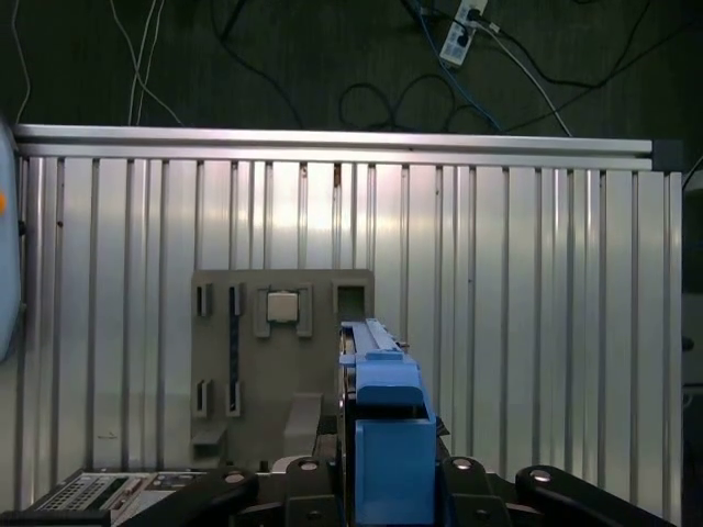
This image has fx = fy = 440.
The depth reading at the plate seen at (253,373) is 49.5 centimeters.
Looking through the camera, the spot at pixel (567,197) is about 52.1 centimeters away.
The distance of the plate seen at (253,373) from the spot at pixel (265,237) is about 15.7 centimeters.
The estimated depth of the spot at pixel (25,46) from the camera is 134.4 centimeters.
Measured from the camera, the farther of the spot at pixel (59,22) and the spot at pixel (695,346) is the spot at pixel (59,22).
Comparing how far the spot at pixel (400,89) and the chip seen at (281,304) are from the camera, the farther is the spot at pixel (400,89).
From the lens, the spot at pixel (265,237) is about 50.8 centimeters away.
